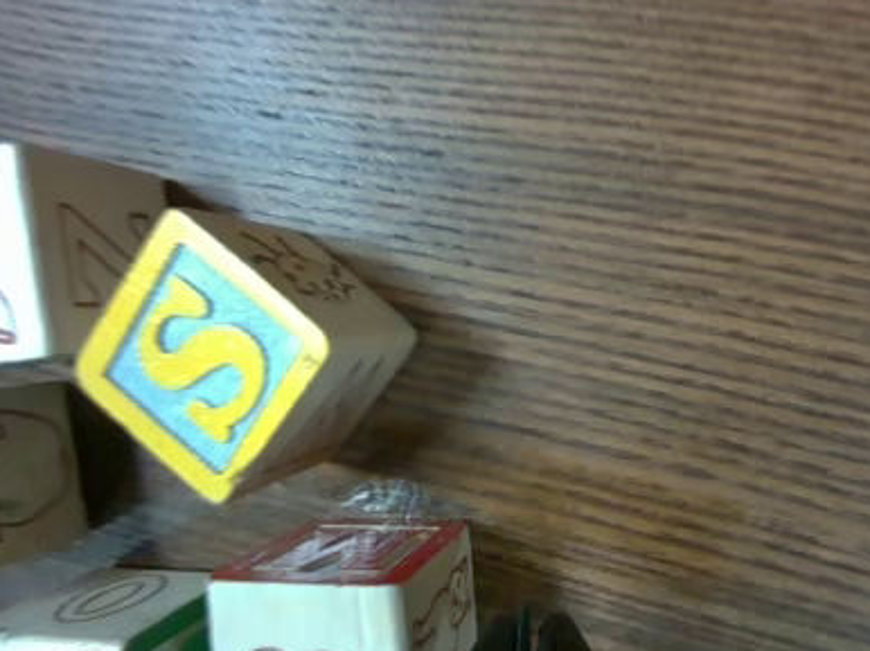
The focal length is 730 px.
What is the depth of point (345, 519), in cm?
12.9
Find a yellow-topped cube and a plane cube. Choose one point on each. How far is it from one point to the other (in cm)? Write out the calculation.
Yellow-topped cube: pixel (246, 350), depth: about 9.6 cm
Plane cube: pixel (10, 224), depth: about 10.2 cm
Gap in the image plane: about 4.1 cm
Depth gap = 10.2 - 9.6 = 0.6 cm
Total distance = sqrt(gap in the image plane^2 + depth gap^2) = sqrt(4.1^2 + 0.6^2) = 4.1 cm
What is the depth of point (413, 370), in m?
0.123
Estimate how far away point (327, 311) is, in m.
0.100
